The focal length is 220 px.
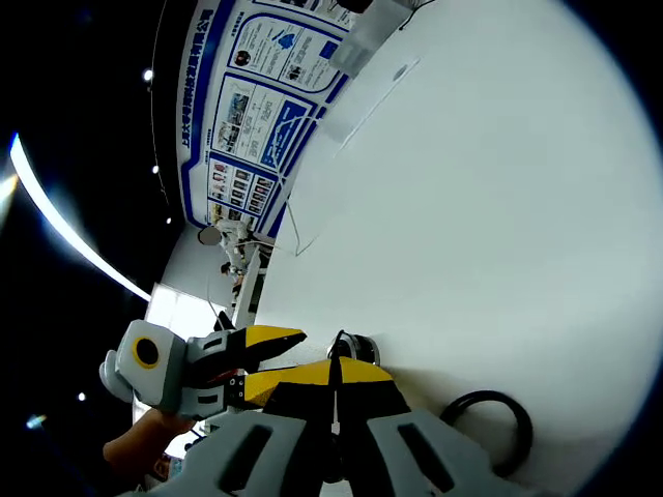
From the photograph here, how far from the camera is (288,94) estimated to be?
1711 mm

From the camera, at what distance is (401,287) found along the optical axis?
13.5cm

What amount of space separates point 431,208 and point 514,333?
0.309 feet

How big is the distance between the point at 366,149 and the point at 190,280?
454.5cm

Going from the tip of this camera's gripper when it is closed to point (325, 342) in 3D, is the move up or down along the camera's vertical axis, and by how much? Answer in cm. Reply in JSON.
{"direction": "down", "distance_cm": 2.0}

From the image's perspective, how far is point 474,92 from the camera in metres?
0.108

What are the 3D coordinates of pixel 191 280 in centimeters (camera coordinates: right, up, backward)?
(-289.1, -47.1, -368.7)

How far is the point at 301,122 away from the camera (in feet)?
6.642

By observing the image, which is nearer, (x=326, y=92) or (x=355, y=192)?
(x=355, y=192)

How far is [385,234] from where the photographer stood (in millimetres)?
171

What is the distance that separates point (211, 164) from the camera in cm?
257.6

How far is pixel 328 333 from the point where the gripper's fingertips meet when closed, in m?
0.075

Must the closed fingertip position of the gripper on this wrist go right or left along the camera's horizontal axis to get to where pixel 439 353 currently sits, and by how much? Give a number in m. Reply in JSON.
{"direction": "right", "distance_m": 0.047}

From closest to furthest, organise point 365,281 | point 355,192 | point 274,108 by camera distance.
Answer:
point 365,281, point 355,192, point 274,108

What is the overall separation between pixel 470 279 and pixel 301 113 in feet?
7.889

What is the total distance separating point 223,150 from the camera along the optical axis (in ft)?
7.765

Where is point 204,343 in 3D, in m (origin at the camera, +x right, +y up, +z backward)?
(-0.112, -0.074, -0.152)

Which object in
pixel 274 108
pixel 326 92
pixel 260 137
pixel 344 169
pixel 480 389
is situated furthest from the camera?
pixel 260 137

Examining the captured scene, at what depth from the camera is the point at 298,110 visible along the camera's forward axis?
74.10 inches

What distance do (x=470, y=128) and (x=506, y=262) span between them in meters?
0.099

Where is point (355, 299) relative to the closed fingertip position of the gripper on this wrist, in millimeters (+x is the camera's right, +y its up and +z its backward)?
(13, 26, -53)

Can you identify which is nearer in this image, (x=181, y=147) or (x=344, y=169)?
(x=344, y=169)

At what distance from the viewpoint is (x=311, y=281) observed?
0.297m

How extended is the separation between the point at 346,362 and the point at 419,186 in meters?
0.130

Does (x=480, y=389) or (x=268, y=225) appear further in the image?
(x=268, y=225)

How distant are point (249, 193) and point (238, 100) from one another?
5.167 feet

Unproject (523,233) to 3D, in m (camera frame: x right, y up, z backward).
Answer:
(0.082, 0.010, -0.069)
